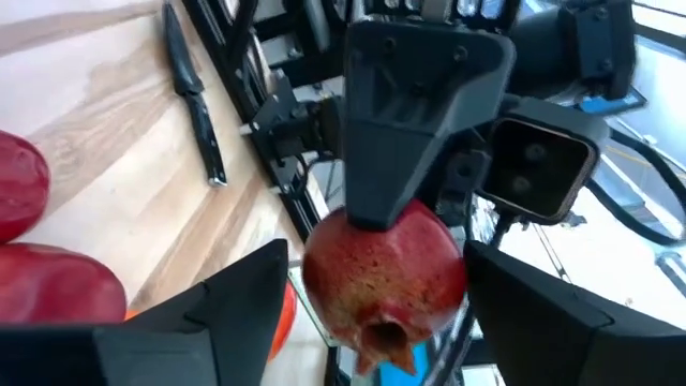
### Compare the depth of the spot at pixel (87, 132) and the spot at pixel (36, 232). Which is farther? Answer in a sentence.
It would be the spot at pixel (87, 132).

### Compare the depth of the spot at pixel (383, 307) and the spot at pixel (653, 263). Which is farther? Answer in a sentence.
It would be the spot at pixel (653, 263).

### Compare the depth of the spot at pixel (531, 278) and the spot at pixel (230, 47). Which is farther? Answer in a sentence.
It would be the spot at pixel (230, 47).

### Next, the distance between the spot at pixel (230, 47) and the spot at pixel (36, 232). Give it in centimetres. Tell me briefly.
Just about 31.2 centimeters.

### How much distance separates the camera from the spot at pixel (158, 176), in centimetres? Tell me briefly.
32.1 centimeters.

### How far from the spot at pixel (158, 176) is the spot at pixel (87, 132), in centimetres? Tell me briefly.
Around 7.1 centimeters.

